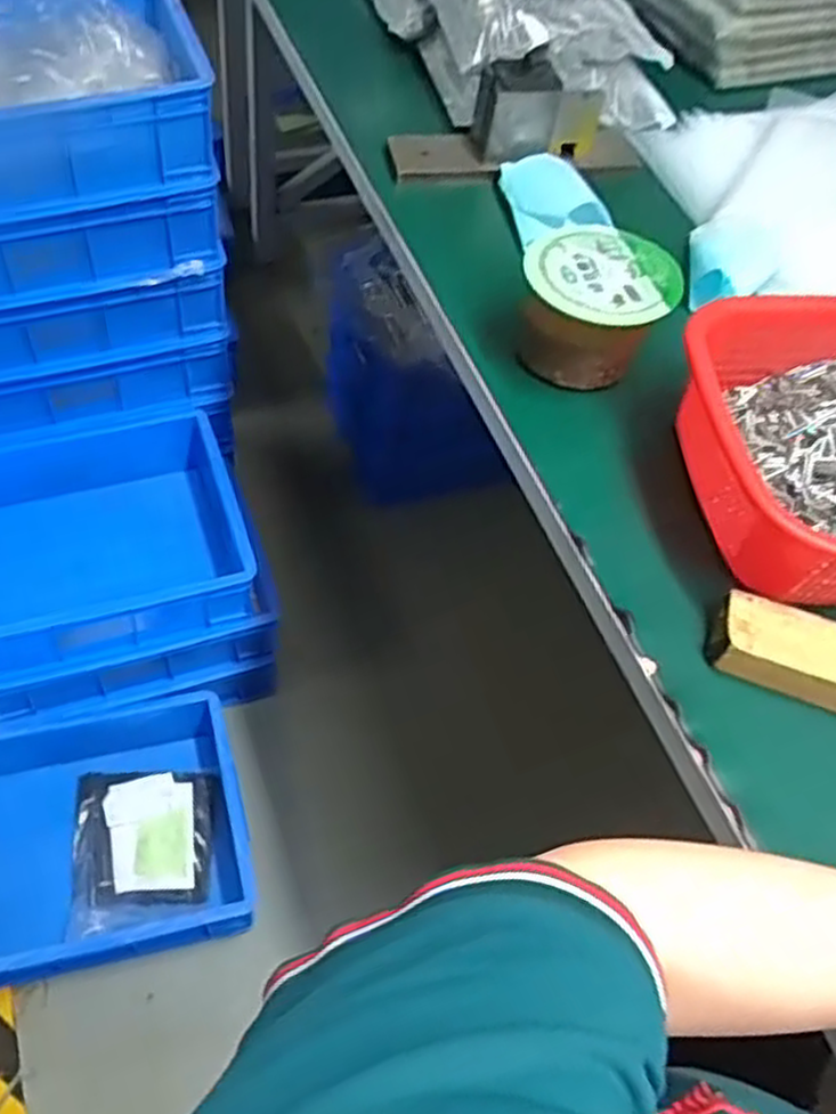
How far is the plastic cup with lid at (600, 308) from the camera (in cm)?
59.2
